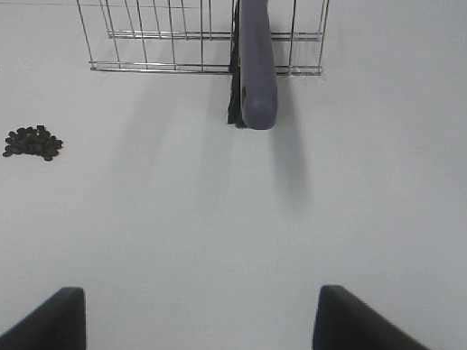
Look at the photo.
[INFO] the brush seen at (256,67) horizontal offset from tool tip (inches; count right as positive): 2.0
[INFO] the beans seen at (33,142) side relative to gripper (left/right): left
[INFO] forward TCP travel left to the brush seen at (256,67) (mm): 260
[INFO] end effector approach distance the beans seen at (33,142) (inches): 15.9
